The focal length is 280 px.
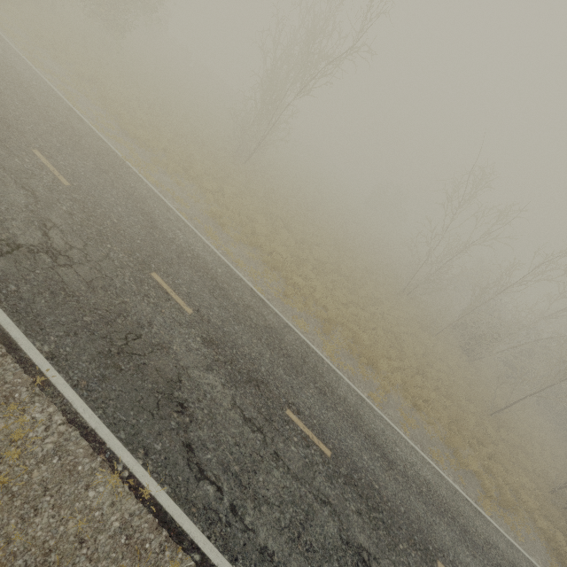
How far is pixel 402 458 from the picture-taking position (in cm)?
1013

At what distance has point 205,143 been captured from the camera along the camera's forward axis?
69.4ft

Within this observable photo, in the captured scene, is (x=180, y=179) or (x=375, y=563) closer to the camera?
(x=375, y=563)

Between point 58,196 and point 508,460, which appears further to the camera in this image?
point 508,460

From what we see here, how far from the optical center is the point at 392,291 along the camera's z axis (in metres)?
24.3

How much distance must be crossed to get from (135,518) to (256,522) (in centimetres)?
241

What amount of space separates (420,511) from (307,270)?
437 inches

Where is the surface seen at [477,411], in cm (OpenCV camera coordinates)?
(1200, 794, 1758)

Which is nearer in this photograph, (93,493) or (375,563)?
(93,493)

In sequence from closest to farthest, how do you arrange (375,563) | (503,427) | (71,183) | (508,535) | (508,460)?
(375,563) → (71,183) → (508,535) → (508,460) → (503,427)

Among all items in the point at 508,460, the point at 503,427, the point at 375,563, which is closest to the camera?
the point at 375,563

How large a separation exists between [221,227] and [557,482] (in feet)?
85.7

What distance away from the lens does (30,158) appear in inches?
355

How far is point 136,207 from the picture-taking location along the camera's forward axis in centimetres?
1063

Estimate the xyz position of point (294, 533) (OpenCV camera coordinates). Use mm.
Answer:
(243, 5490, 6219)

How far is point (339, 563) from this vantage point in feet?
20.9

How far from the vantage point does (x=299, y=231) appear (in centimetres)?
2031

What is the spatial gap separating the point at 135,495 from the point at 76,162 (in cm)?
1081

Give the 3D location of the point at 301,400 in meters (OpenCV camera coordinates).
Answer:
(0.58, 3.70, 9.01)

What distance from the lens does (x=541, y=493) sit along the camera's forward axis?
14.5 m

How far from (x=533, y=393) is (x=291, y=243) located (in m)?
17.6

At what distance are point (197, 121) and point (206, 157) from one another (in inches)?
237

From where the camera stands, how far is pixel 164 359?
7.13 metres
